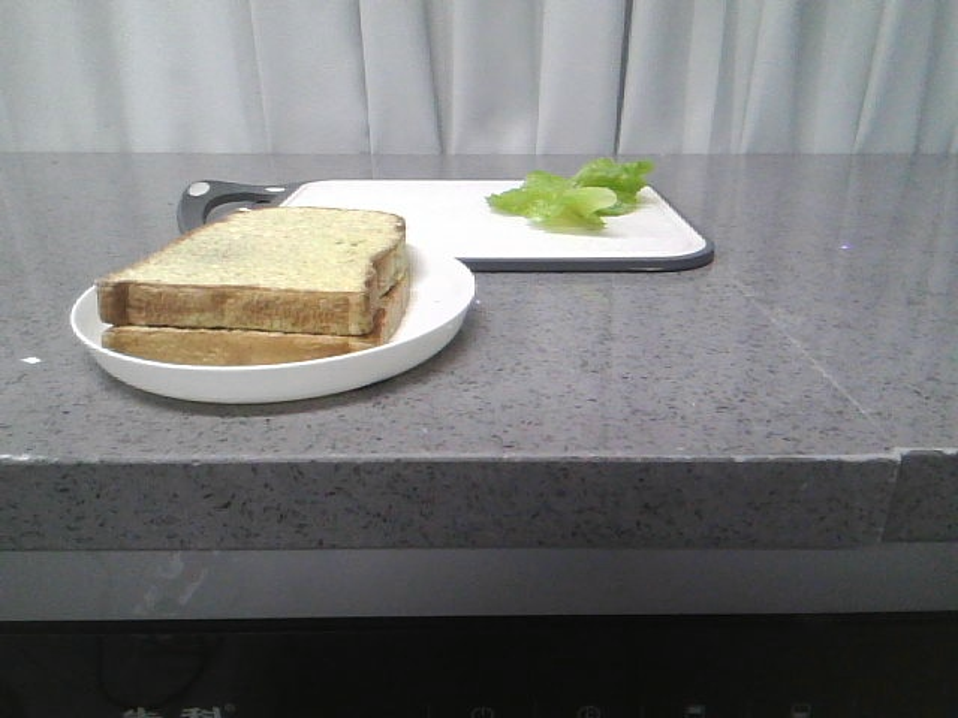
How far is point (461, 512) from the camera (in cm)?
26.7
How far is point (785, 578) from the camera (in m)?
0.306
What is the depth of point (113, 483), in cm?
26.1
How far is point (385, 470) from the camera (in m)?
0.260
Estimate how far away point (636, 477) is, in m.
0.261
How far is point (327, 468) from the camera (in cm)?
25.9
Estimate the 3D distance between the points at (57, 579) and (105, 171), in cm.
68.5
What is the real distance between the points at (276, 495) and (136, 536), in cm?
5.6
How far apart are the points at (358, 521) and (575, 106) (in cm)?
66.6
